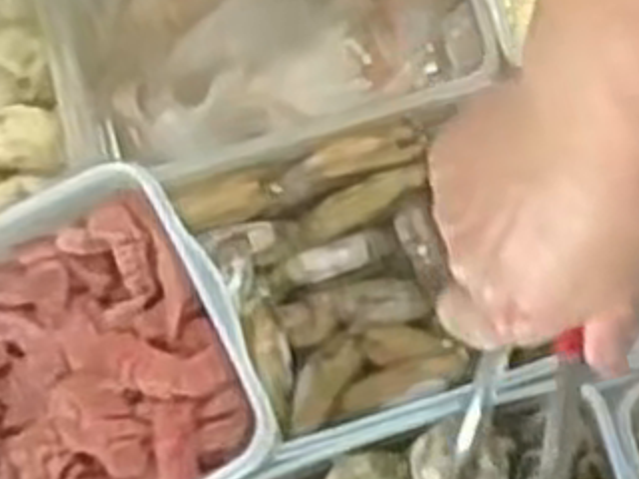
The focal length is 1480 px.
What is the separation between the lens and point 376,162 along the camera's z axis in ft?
2.010

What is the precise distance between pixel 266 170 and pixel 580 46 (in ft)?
0.745

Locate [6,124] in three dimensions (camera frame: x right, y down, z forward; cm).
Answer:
(-13.0, -4.9, 64.2)

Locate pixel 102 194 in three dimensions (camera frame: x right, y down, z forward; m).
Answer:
(-0.078, -0.017, 0.558)

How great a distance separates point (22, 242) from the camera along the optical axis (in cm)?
56.6

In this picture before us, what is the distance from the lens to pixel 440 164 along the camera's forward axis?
472 millimetres

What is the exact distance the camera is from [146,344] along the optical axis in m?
0.568

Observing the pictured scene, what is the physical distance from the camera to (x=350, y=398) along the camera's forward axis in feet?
1.975

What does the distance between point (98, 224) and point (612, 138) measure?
215 mm

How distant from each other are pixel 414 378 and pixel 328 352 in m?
0.039

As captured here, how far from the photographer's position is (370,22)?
0.642 metres

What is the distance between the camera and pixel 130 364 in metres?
0.561

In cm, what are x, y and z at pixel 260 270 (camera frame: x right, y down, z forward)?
(-2.3, 1.2, 61.8)

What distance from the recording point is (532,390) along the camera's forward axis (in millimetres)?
577

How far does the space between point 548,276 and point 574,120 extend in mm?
59

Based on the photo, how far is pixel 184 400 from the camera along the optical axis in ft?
1.838

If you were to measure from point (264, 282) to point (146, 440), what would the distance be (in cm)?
9.0
